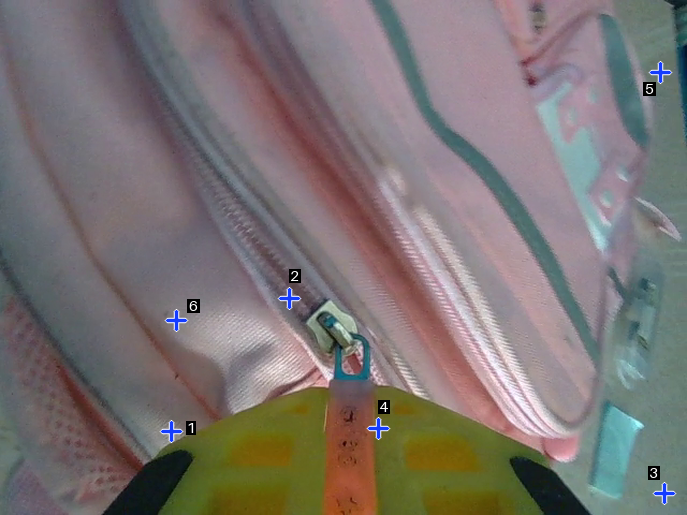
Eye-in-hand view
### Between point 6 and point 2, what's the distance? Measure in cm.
about 3.7 centimetres

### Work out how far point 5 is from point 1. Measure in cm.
about 67.6 centimetres

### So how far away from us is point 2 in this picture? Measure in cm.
about 13.0 centimetres

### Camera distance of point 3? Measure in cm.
about 45.5 centimetres

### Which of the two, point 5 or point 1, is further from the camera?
point 5

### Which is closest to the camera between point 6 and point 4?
point 4

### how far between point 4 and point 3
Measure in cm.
about 56.5 centimetres

